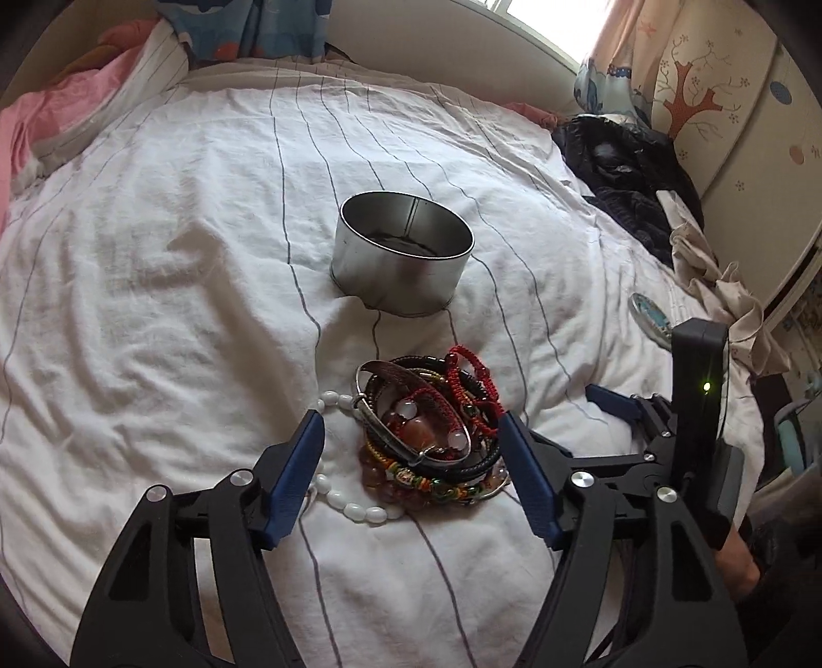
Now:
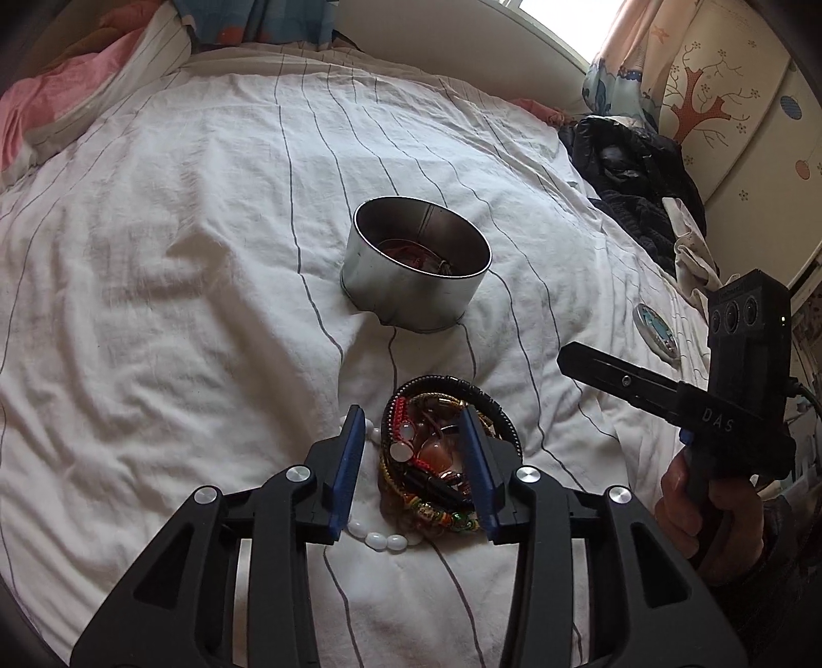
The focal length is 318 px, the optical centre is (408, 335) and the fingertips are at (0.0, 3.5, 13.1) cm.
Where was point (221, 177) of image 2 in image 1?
[218, 181]
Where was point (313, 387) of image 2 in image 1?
[291, 358]
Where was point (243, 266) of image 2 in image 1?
[234, 256]
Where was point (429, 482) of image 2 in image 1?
[412, 454]
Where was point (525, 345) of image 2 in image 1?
[511, 330]
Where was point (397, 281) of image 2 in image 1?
[382, 266]
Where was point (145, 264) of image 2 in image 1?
[147, 258]
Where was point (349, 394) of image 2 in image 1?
[332, 372]
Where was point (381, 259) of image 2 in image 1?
[366, 245]
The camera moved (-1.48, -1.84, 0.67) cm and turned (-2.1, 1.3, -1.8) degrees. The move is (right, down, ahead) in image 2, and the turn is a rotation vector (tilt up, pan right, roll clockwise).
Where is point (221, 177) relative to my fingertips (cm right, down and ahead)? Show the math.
Match in image 1: (218, 181)
Lens distortion: too large to triangulate
Depth ≈ 20.3 cm
Right of the camera ≈ -15.3 cm
Down from the camera ≈ -13.0 cm
From the fingertips = (right, down, depth) - fingertips = (-15.3, -13.0, 20.3) - (0.0, 3.5, 13.1) = (-15.3, -16.5, 7.2) cm
Would the fingertips close on that exact spot? no
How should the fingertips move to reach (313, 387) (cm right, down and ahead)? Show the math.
Match in image 1: (291, 358)
Lens distortion: small
With the camera's turn undone = (291, 358) rotated by (2.1, -1.3, 1.8) degrees = (282, 343)
Disparity in y = 343 - 387 = -44 px
Pixels from centre = 343 - 335 = 8 px
Depth = (focal length × move down - pixels from centre × move ahead) / disparity = (318 × (-1.84) - 8 × 0.67) / (-44) = (-585.12 - 5.36) / (-44) = -590.48 / (-44) = 13.4 cm
Right of the camera ≈ -4.2 cm
Down from the camera ≈ 2.3 cm
From the fingertips = (right, down, depth) - fingertips = (-4.2, 2.3, 13.4) - (0.0, 3.5, 13.1) = (-4.2, -1.2, 0.3) cm
Would the fingertips close on that exact spot? maybe
